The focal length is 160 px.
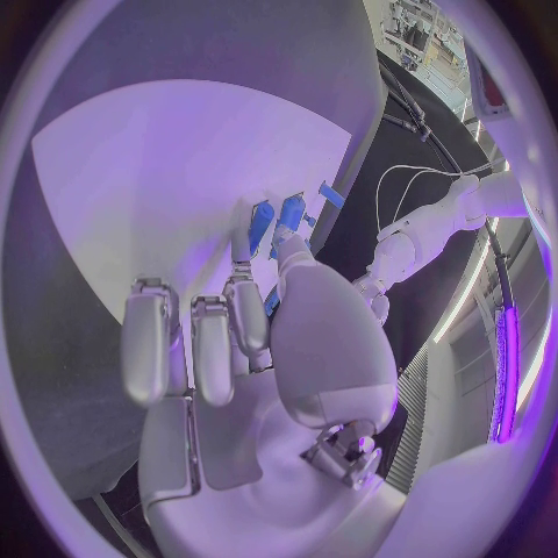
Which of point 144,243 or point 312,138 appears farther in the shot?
point 312,138

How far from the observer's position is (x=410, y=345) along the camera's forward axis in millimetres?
858

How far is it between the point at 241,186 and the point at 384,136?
0.724m

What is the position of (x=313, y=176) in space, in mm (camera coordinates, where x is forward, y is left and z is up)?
(199, -56, 115)

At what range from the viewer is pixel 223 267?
144 millimetres

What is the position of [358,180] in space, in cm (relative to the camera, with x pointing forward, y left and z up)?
(58.3, -37.7, 34.6)

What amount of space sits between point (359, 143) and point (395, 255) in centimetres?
25.6

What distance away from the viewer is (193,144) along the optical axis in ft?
0.202

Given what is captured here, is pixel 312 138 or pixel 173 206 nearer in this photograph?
pixel 173 206

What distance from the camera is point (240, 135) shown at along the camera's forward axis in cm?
8.0

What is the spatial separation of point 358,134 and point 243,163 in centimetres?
34.6

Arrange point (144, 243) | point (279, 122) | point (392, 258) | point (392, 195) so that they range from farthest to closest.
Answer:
point (392, 195) > point (392, 258) > point (279, 122) > point (144, 243)

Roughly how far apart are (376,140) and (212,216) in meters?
0.737

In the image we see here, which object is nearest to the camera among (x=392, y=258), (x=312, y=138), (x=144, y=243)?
(x=144, y=243)

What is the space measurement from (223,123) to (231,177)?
0.100 feet

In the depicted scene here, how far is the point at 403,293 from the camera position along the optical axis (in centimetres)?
80.7

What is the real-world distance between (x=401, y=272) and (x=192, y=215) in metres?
0.390

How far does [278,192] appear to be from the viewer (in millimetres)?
150

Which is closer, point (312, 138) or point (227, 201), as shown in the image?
point (227, 201)

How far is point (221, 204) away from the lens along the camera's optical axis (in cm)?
10.1

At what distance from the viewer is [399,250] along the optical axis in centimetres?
28.2

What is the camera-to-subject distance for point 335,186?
1.124ft

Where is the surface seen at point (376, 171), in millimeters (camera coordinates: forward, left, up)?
(526, -438, 367)
